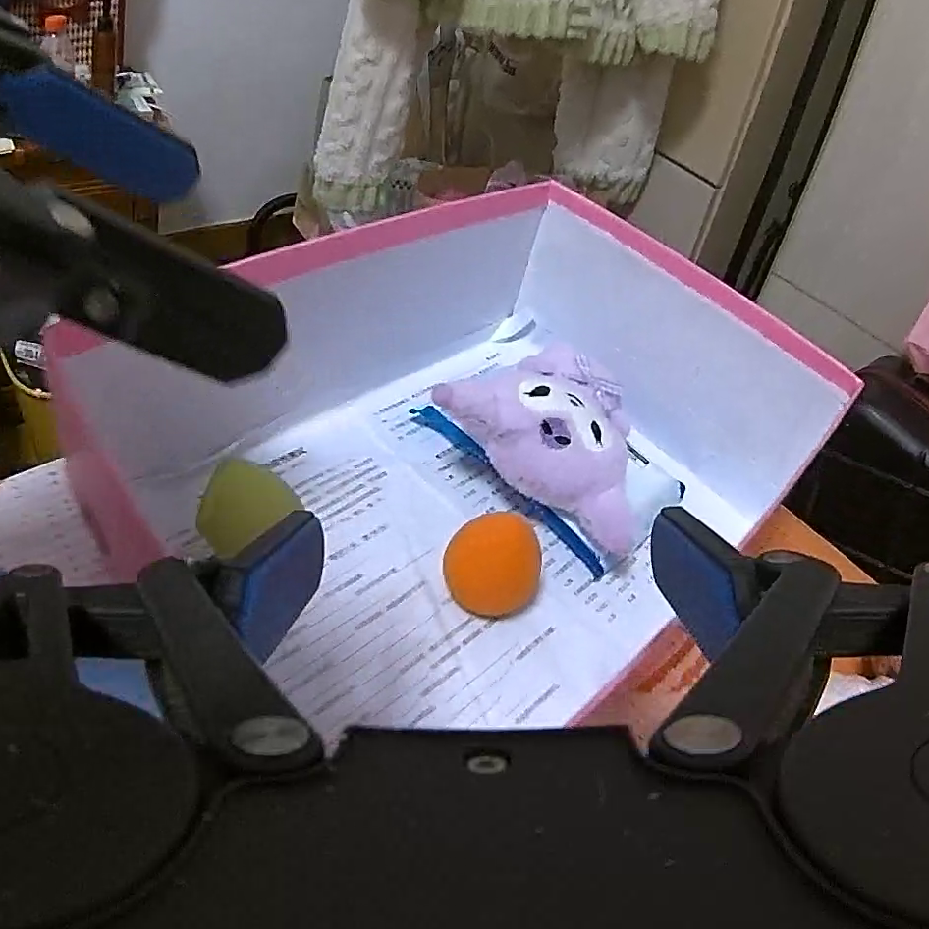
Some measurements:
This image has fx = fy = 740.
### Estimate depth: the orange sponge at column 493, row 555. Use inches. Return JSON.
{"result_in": 11.3}

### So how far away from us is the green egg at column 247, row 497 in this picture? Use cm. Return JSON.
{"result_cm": 28.1}

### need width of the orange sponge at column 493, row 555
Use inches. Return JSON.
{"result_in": 1.6}

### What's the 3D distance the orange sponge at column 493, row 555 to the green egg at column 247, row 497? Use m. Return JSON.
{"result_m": 0.101}

